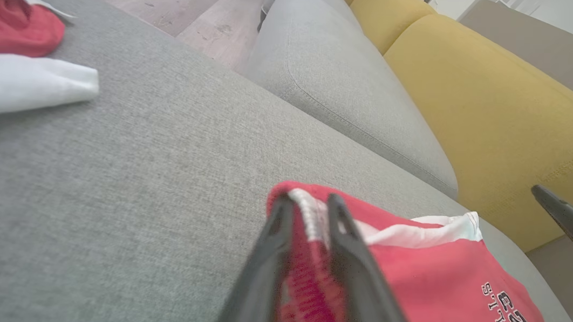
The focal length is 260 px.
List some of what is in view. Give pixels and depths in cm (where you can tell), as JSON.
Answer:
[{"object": "gathered waistband", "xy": [309, 228]}, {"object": "yellow backrest", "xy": [503, 110], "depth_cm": 68.7}]

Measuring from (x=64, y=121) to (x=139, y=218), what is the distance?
6.0cm

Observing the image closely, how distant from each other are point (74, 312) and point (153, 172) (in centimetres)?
6.6

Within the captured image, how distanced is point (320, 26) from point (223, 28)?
728 mm

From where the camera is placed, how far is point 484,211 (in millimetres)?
628

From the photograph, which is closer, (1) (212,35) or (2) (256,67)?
(2) (256,67)

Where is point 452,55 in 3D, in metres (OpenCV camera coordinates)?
(0.636, -0.405, 0.977)

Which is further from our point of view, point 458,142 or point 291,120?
point 458,142

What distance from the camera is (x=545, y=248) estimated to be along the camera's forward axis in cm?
68.2

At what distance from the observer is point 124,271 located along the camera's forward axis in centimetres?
9.9

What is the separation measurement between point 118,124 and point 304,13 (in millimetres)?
832

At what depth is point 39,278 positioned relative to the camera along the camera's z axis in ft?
0.282

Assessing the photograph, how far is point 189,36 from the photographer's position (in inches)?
43.34

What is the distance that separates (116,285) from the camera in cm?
9.5

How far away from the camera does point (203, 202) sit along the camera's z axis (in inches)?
5.43

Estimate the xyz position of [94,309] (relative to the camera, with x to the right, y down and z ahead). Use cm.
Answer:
(-6.4, 5.0, 8.7)

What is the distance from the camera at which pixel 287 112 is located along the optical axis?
0.278 m

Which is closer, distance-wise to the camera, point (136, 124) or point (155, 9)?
point (136, 124)
